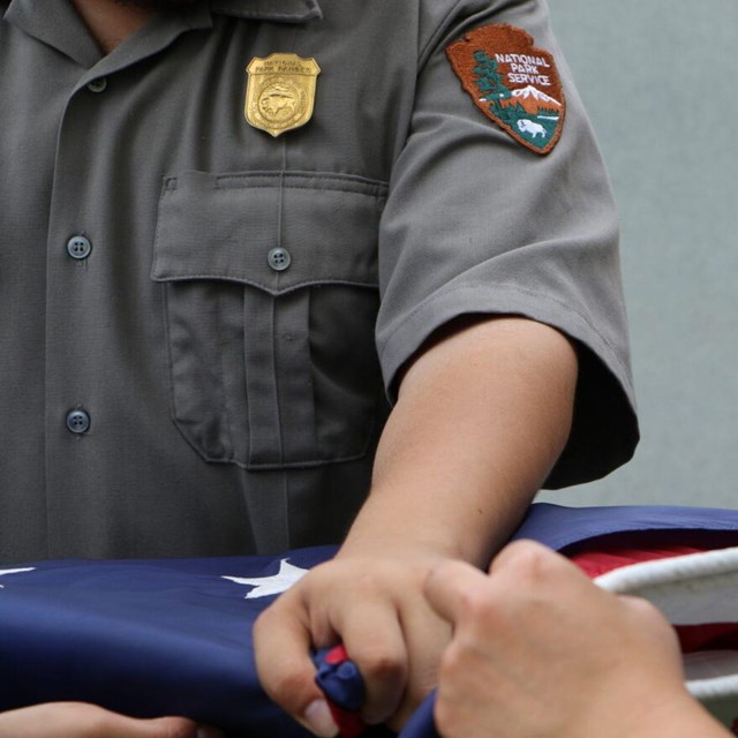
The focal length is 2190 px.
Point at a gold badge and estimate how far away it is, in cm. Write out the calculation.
Pixel: (280, 92)
Opposite edges: (262, 129), (299, 57)
Apparent size = √((299 − 262)² + (129 − 57)²) = 81 px
Real size ≈ 4.6 cm
Depth = focal length × real size ÷ apparent size = 2190 × 4.6 ÷ 81 = 124.4 cm
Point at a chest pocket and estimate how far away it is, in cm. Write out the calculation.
Pixel: (272, 315)
Opposite edges: (258, 174), (284, 465)
Apparent size = √((284 − 258)² + (465 − 174)²) = 292 px
Real size ≈ 16.5 cm
Depth = focal length × real size ÷ apparent size = 2190 × 16.5 ÷ 292 = 123.8 cm
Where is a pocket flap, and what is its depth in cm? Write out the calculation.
Pixel: (266, 225)
Opposite edges: (158, 230), (377, 227)
Apparent size = √((377 − 158)² + (230 − 227)²) = 219 px
Real size ≈ 12.4 cm
Depth = focal length × real size ÷ apparent size = 2190 × 12.4 ÷ 219 = 124.0 cm
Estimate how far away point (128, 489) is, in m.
1.24
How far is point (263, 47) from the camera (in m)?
1.26
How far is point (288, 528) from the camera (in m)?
1.25
